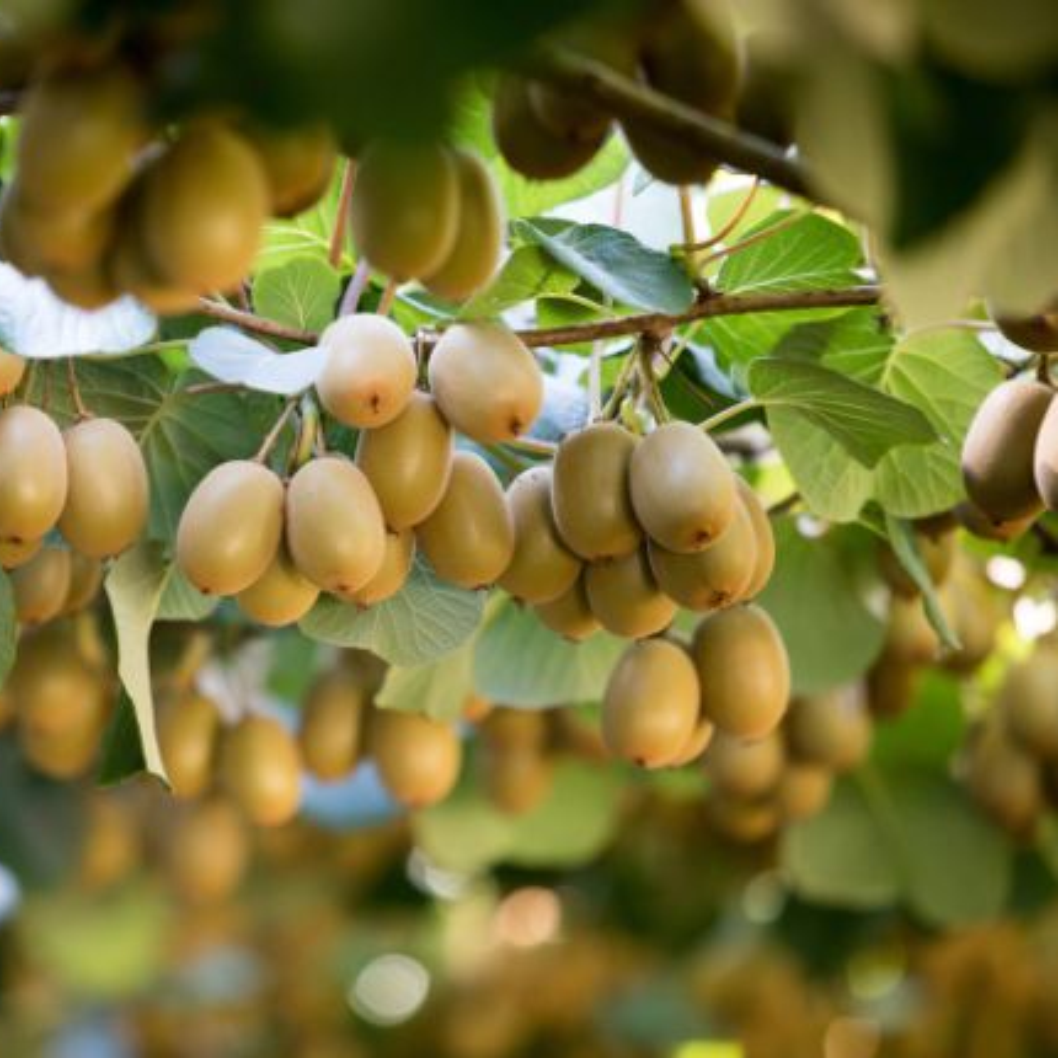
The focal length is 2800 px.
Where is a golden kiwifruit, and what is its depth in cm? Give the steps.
Position in the image: (202, 207)
Edge pixels: (195, 289), (212, 121)
Size in the image = sqrt((212 - 195)^2 + (289 - 121)^2) = 169 px
Physical size: about 6.1 cm
Distance = focal length * physical size / size in the image = 2800 * 6.1 / 169 = 101.1 cm
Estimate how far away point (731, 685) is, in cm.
148.9
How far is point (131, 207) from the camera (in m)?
1.047
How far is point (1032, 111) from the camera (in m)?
0.898
